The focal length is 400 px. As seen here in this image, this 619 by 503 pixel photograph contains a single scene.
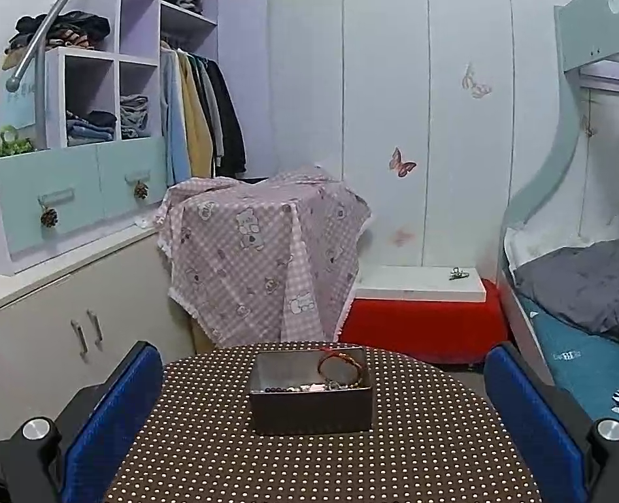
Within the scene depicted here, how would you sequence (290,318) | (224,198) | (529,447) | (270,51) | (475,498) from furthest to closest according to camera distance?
1. (270,51)
2. (224,198)
3. (290,318)
4. (475,498)
5. (529,447)

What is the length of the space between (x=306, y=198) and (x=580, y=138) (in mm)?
1321

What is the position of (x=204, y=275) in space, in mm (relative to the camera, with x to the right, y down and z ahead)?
(-357, 82, 1342)

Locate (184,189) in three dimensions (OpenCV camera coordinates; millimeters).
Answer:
(-440, -213, 1358)

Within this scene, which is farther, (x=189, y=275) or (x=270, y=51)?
(x=270, y=51)

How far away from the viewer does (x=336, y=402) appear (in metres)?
0.435

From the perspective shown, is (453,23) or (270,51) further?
(270,51)

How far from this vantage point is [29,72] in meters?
0.898

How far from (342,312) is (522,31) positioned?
1.503 metres

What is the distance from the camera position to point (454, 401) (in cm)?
49.4

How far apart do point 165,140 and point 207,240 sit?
1.423 feet

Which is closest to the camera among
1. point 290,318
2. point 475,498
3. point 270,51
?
point 475,498

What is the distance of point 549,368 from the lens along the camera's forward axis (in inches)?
38.69

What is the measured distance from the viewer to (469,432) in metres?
0.430

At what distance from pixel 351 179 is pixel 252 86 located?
0.641 m

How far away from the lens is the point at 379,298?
1.673 metres

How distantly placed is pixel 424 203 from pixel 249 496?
5.367ft

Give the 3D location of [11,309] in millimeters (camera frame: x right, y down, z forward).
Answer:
(-663, 136, 712)

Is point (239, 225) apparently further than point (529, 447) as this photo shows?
Yes

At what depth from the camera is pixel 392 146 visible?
176.9 centimetres

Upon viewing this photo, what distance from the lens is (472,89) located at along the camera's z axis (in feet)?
5.243

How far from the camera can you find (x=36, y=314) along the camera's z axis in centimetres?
78.4

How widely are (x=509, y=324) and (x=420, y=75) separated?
1156 mm
